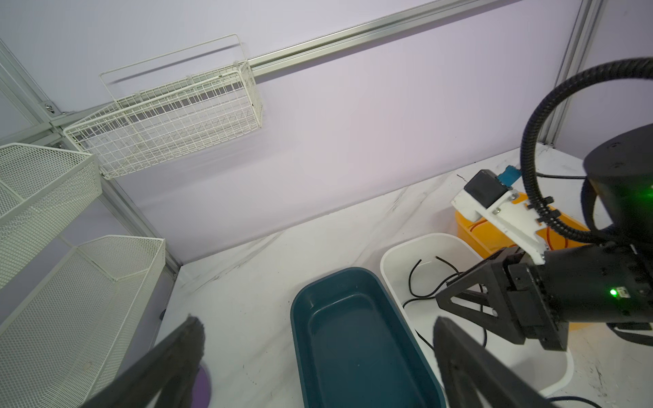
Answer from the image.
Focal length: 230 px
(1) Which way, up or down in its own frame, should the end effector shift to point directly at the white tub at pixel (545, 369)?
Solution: Down
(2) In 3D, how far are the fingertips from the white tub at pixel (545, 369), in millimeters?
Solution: 381 mm
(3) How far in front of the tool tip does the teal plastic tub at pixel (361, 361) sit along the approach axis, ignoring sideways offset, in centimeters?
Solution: 15.7 cm
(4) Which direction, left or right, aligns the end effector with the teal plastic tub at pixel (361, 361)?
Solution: Right
